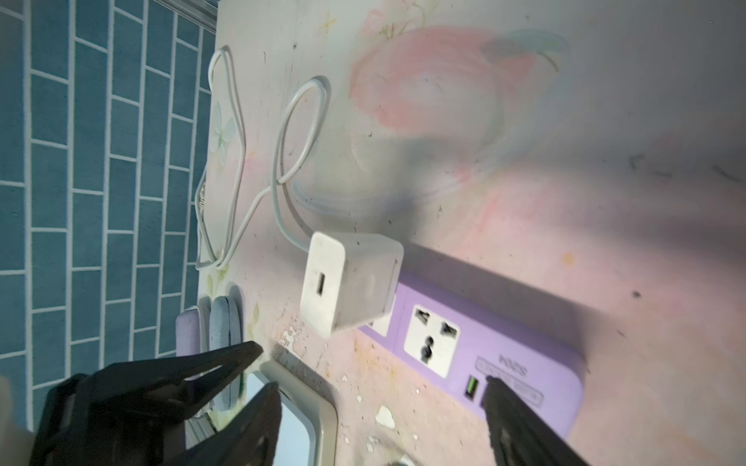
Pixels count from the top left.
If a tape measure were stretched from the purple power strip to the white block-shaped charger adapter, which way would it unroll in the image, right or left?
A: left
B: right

A

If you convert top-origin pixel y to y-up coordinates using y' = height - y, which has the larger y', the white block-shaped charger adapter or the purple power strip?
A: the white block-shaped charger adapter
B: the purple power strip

A

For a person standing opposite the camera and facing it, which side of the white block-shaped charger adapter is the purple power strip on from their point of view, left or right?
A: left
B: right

A

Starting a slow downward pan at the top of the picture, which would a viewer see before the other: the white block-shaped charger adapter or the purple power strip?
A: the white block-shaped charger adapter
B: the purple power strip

A

